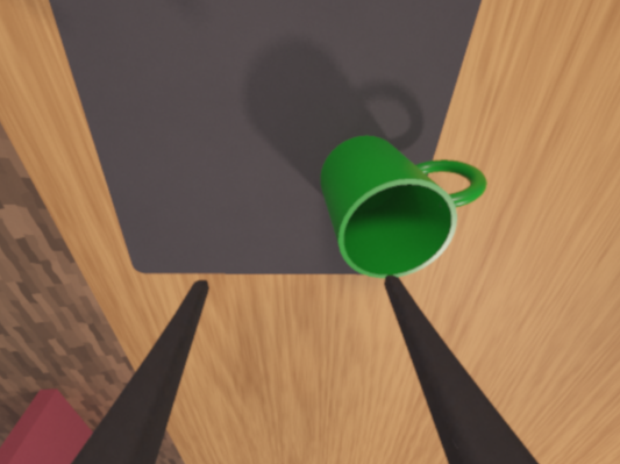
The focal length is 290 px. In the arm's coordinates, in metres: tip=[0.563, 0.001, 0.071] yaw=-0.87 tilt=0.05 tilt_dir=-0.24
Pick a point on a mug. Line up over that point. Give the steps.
Mug: pixel (394, 213)
Going straight down, the gripper lands at: (287, 167)
Error right in the picture ≈ 0.092 m
Error up in the picture ≈ -0.034 m
Picture right, in the arm's axes = (cos(yaw), sin(yaw)) = (cos(-0.87), sin(-0.87)) = (0.645, -0.764)
Picture up, in the arm's axes = (-sin(yaw), cos(yaw)) = (0.764, 0.645)
Move = error right × picture right + error up × picture up = 0.092 × (0.645, -0.764) + (-0.034) × (0.764, 0.645) = (0.033, -0.092) m
Target = tip + move = (0.563, 0.001) + (0.033, -0.092) = (0.596, -0.091) m
Distance to move = √(0.033² + (-0.092)²) = 0.098 m
Lined up before the move (within 0.02 m)? 0.098 ≥ 0.02, so no
